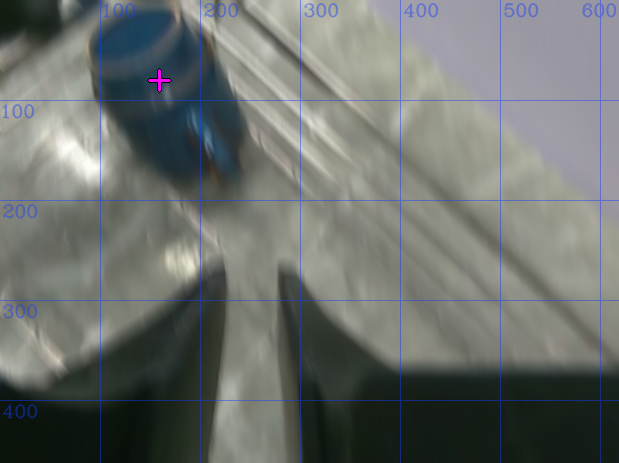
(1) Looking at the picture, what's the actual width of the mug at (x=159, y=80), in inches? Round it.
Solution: 2 in
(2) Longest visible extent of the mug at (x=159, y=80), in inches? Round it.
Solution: 4 in
